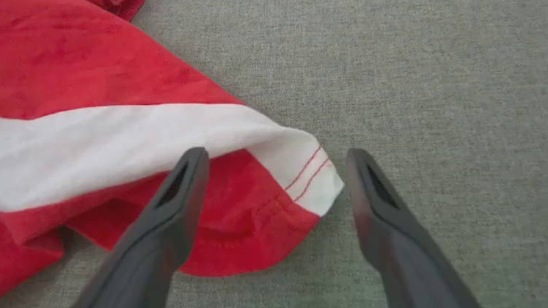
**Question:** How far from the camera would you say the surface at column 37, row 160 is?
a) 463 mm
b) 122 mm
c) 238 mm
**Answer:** b) 122 mm

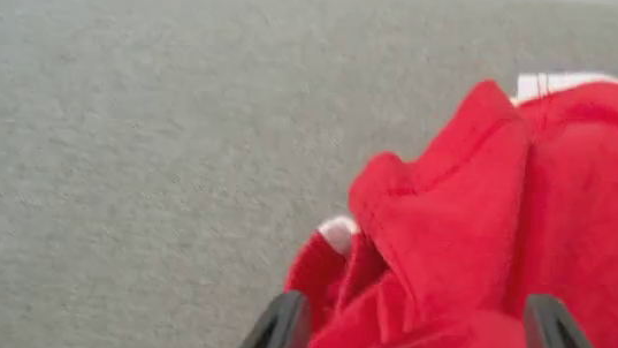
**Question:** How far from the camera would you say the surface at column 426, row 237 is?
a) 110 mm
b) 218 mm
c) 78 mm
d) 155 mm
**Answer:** d) 155 mm

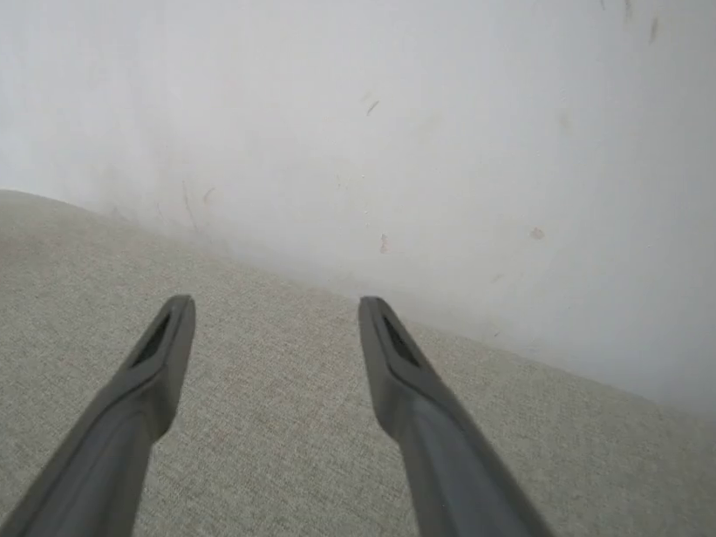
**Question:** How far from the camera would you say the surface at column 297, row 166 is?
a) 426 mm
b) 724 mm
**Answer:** a) 426 mm

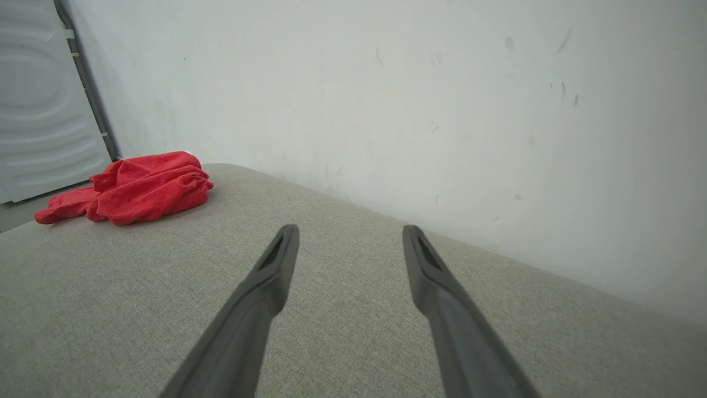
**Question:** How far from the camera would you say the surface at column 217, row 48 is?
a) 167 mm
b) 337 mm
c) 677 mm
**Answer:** c) 677 mm

